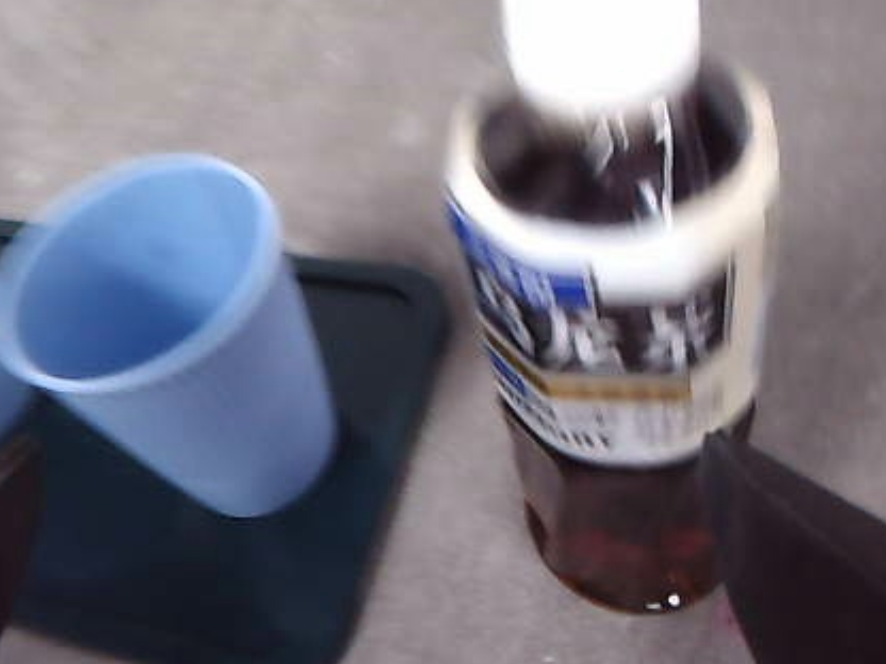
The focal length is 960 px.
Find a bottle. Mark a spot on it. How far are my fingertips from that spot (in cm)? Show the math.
Where the fingertips would meet: at (378, 466), depth: about 12.3 cm
Bottle: at (616, 179), depth: about 15.6 cm
Ahead = object depth - fingertip depth = 15.6 - 12.3 = 3.3 cm
Right of the fingertips: about 3.9 cm
Down from the fingertips: about -3.9 cm
Total distance = sqrt(ahead^2 + right^2 + down^2) = sqrt(3.3^2 + 3.9^2 + (-3.9)^2) = 6.4 cm
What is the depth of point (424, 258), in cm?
38.5
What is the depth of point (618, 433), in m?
0.194
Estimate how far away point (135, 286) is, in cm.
31.9
